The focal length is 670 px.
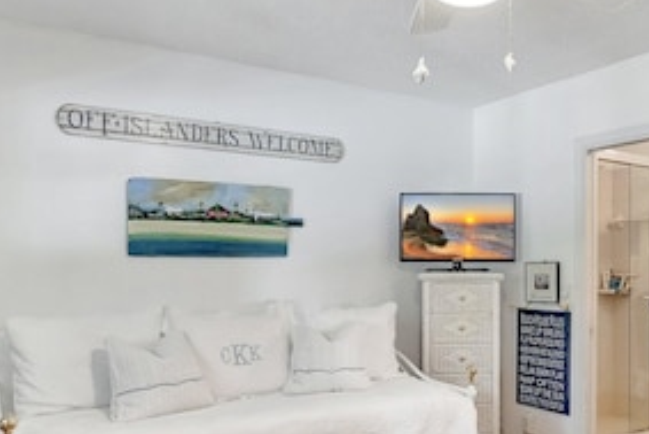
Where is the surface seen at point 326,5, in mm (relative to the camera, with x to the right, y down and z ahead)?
(35, -874, 2990)

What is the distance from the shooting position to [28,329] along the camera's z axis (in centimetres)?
310

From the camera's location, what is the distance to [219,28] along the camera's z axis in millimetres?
3387

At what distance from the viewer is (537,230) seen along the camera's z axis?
13.0 feet

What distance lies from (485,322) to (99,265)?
2.07 m

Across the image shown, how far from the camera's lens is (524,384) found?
3989 millimetres

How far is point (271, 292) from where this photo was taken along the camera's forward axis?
3904mm

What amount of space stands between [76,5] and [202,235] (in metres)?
1.18

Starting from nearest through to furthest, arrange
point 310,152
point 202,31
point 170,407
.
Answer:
point 170,407 → point 202,31 → point 310,152

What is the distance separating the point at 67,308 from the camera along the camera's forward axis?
11.5ft

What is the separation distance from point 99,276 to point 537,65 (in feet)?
8.18

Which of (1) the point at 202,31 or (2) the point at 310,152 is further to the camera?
(2) the point at 310,152

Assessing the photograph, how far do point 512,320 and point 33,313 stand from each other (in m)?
2.61

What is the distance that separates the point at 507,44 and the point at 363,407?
1857 mm

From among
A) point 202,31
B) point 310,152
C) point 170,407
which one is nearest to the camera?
point 170,407

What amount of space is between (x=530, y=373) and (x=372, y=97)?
197 cm

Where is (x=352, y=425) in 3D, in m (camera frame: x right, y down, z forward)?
(0.12, 0.90, 2.85)

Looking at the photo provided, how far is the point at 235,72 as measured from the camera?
393 cm

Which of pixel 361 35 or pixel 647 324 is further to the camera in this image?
pixel 647 324

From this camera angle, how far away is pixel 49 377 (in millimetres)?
3032

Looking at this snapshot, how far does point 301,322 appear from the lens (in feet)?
12.2

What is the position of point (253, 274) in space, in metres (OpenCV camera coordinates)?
(-0.37, 0.33, 3.87)

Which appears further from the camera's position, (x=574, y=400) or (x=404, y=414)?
(x=574, y=400)
